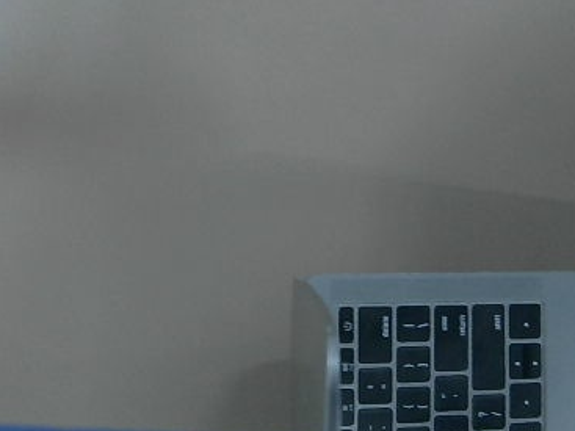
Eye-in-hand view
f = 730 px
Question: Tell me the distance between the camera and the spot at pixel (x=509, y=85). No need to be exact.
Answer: 428 mm

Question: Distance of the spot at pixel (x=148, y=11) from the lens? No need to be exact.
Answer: 436 mm

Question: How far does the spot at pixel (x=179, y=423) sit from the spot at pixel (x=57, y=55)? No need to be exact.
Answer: 227 mm

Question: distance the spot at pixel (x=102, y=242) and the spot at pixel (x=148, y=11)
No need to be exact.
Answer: 140 mm

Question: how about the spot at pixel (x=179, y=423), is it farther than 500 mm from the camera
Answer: no

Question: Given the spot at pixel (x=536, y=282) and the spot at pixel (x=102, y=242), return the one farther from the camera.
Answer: the spot at pixel (x=102, y=242)

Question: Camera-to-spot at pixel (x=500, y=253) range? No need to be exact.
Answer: 412 mm

